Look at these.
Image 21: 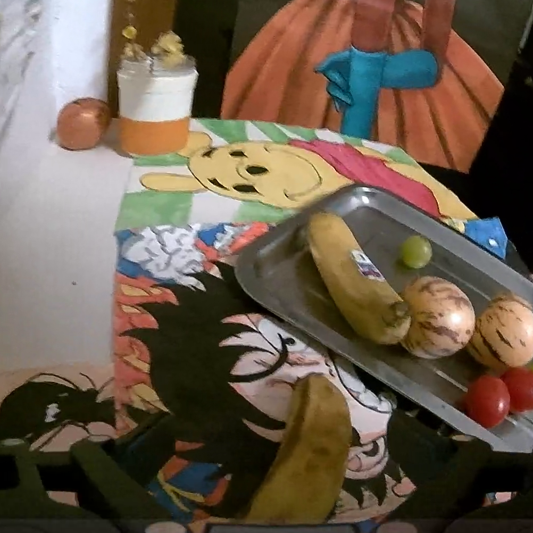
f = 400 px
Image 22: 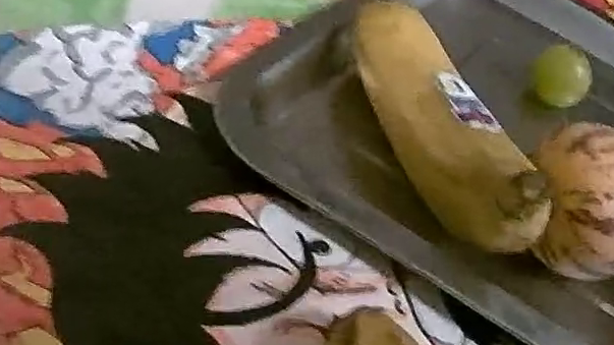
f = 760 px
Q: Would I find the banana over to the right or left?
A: right
